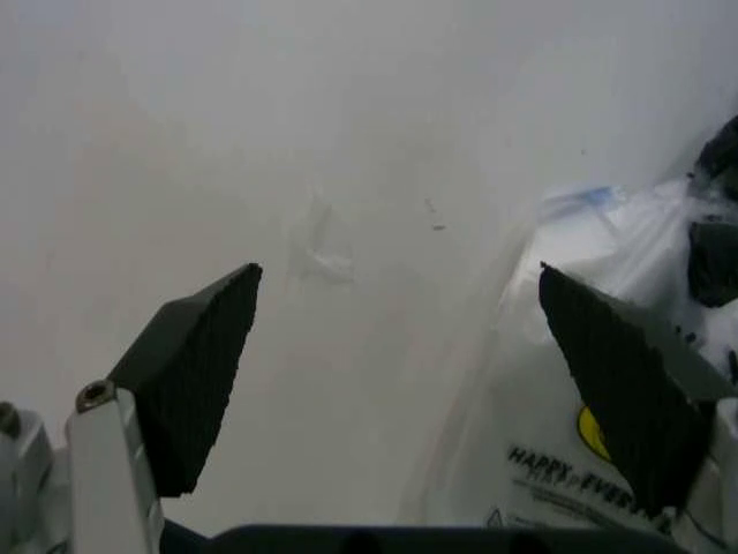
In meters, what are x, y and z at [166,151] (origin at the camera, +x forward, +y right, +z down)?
(0.377, -0.205, -0.097)

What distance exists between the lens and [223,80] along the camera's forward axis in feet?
1.18

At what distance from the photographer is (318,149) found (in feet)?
1.22

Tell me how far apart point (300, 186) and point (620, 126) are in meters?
0.31

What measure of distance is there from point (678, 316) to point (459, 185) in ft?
0.76

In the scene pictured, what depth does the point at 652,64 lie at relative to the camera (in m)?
0.34

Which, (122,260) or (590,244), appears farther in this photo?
(122,260)

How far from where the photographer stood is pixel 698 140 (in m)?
0.36

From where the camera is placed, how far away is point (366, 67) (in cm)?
35.4

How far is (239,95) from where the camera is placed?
36.3 cm

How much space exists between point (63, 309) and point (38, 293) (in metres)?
0.03

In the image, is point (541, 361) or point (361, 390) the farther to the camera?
point (361, 390)

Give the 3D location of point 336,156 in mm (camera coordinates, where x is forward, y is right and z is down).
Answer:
(373, -33, -92)

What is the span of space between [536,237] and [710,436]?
314mm

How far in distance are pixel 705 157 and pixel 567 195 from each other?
116mm

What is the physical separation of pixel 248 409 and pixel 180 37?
0.987ft

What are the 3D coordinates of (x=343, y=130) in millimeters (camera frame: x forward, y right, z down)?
(368, -25, -109)

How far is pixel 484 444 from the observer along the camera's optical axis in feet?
1.23

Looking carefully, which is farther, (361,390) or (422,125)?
(361,390)

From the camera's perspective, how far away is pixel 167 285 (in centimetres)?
40.8

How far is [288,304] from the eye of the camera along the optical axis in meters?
0.41
